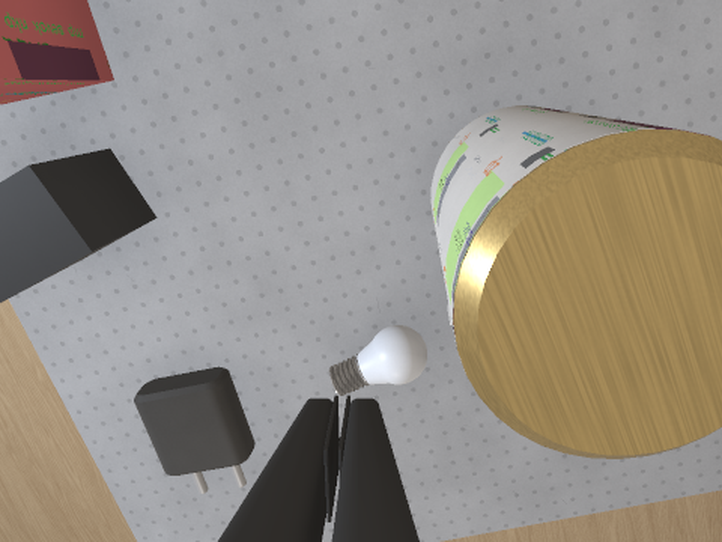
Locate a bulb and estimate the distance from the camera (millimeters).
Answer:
[382, 362], 211 millimeters

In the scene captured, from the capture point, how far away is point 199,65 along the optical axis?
0.203 metres

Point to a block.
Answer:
(45, 220)

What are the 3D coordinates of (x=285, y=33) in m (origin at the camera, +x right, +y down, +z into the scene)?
(-0.027, -0.086, 0.196)

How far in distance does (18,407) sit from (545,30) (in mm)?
1420

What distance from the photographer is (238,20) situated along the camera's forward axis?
0.645 feet

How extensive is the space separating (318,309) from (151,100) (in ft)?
0.342

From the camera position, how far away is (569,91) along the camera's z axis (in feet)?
0.635

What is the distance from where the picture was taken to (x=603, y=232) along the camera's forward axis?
8.8 cm

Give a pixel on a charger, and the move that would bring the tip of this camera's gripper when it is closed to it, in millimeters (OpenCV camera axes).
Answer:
(196, 423), offset (-67, 35, 129)

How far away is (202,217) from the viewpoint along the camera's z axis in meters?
0.222

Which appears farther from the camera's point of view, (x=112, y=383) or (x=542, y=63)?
(x=112, y=383)

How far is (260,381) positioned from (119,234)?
90 millimetres

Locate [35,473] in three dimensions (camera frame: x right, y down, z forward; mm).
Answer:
(-771, 481, 1324)

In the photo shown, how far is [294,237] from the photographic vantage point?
22.2 centimetres

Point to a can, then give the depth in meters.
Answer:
(617, 277), 0.090 meters

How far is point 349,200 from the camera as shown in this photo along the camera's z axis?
214mm

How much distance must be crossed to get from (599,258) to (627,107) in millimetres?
133

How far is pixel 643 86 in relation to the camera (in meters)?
0.191

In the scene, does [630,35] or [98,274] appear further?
[98,274]
